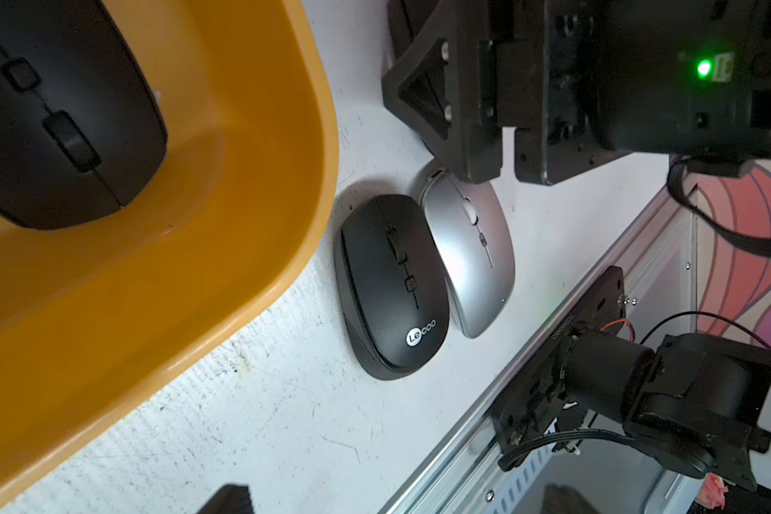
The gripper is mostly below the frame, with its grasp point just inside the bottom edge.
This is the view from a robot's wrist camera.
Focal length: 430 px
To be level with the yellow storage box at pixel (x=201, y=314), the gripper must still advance 4.6 centimetres.
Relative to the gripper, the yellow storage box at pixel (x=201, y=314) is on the left.
